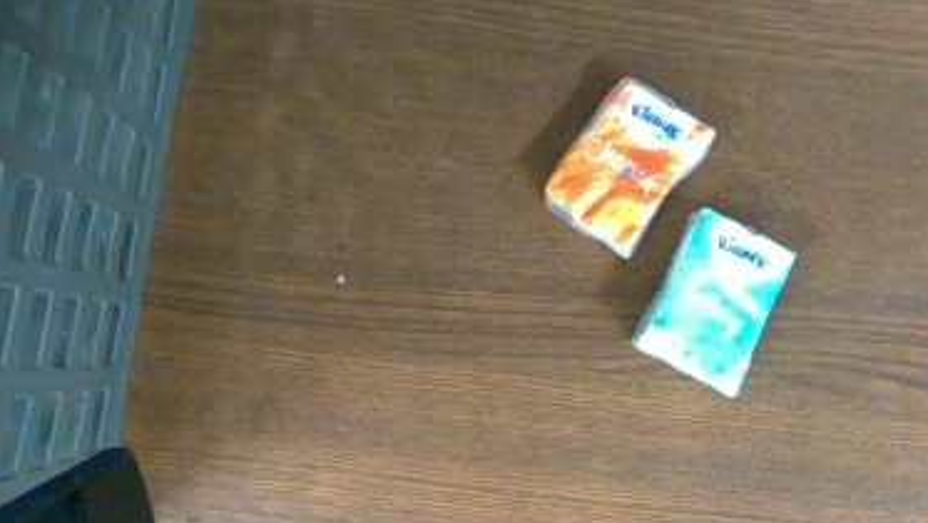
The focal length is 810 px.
### Does the direction the gripper faces take it within 2 inches of the orange Kleenex tissue pack? Reply YES or NO.
NO

### Please estimate how far the orange Kleenex tissue pack lies ahead of the gripper tips along its pointing axis. [inches] A rough figure will do. Write numbers in words.
twelve inches

